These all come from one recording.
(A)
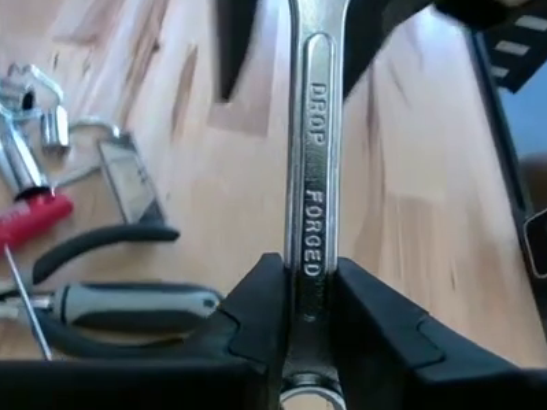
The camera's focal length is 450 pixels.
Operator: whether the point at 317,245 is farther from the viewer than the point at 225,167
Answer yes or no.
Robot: No.
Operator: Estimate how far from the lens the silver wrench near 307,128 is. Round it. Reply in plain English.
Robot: 9 centimetres from the camera.
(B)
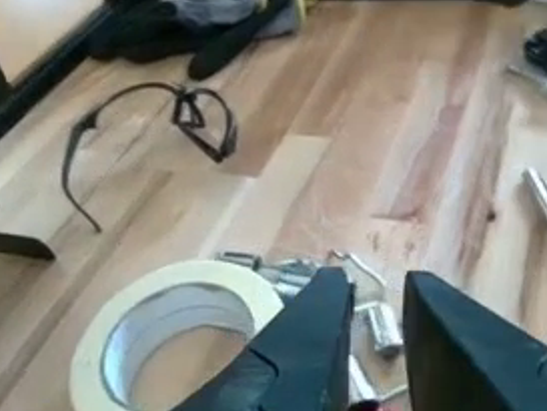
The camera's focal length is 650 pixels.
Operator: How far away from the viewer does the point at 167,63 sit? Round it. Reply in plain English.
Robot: I'd say 67 centimetres.
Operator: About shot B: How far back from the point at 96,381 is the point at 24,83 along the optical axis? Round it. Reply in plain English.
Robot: Something like 33 centimetres.
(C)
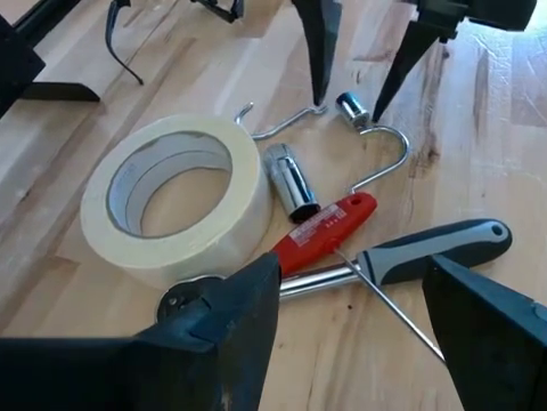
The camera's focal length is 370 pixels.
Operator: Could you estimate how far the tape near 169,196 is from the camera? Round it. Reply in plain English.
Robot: Maybe 28 centimetres.
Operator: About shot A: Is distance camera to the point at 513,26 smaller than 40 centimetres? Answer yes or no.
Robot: No.
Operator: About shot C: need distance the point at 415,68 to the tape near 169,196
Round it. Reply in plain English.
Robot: roughly 22 centimetres
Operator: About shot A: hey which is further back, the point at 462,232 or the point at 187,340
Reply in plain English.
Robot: The point at 462,232 is further.
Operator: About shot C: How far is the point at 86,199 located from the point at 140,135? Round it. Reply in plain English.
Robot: Best guess: 5 centimetres.
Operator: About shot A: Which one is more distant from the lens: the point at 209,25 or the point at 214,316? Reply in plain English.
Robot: I think the point at 209,25.
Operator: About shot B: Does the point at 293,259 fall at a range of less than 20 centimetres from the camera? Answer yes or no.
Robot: No.
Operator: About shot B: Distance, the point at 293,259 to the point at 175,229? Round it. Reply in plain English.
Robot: About 10 centimetres, straight-line.
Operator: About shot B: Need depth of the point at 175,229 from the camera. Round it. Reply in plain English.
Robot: Close to 48 centimetres.
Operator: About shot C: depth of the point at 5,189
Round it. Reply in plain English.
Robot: Around 32 centimetres.
